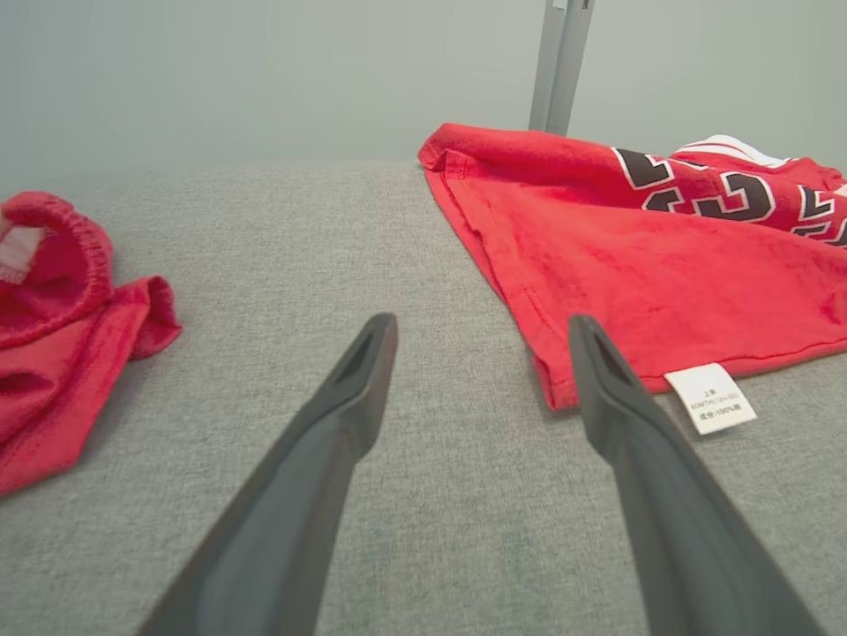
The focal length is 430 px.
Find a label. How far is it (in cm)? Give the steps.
Location: (710, 397)
Edge pixels: (694, 367), (729, 427)
Size in the image = √((729 - 694)² + (427 - 367)²) = 69 px
Physical size ≈ 2.8 cm
Distance = focal length × physical size / size in the image = 430 × 2.8 / 69 = 17.4 cm
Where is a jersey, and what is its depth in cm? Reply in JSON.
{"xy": [681, 273], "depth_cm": 24.0}
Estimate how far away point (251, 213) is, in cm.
28.9
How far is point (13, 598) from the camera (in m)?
0.120
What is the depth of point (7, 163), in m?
0.561
